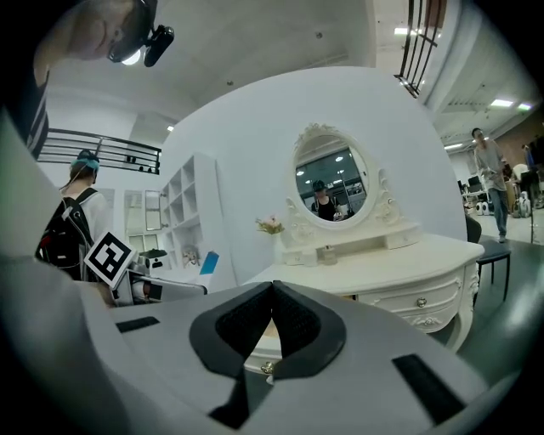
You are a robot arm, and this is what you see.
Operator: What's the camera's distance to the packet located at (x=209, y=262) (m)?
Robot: 0.189 metres
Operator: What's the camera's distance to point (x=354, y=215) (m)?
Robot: 0.649 metres
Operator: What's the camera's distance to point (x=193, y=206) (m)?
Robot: 1.169 metres
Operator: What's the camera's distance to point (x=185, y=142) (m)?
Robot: 1.661 metres
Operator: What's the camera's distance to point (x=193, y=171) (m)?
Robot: 1.176 metres
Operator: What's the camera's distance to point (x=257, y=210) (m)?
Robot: 0.971 metres
